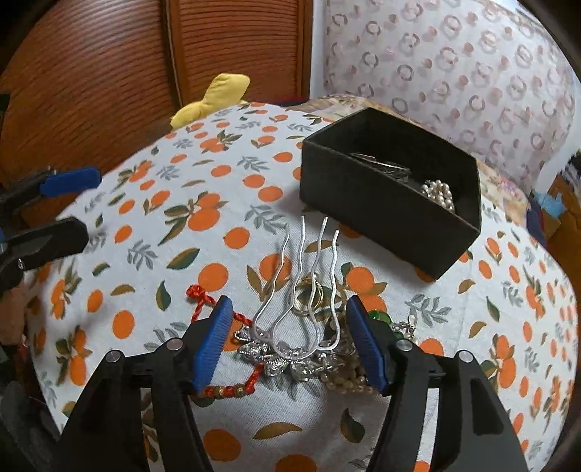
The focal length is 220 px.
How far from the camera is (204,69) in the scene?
582mm

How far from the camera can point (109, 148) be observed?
1.663ft

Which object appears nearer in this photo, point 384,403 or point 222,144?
point 384,403

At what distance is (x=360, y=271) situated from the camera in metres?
0.145

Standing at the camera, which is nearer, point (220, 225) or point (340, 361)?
point (340, 361)

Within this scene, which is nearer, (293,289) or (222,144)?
(293,289)

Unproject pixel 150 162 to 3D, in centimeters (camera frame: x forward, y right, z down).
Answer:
(23.5, -18.0, -10.7)

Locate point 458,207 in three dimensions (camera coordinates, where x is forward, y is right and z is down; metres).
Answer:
(0.154, 0.150, -0.033)

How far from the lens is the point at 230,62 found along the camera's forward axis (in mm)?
644

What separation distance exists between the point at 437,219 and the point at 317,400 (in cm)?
12.1

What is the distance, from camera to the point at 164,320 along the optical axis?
0.122m

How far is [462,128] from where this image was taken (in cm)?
123.0

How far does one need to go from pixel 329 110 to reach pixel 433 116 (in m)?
1.171

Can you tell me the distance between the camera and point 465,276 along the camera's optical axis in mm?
139

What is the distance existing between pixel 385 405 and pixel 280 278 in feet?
0.336

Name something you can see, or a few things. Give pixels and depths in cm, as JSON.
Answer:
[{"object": "black box", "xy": [388, 203], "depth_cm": 12.7}]

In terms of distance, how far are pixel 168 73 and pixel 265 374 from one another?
2.882ft

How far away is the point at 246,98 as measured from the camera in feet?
2.725
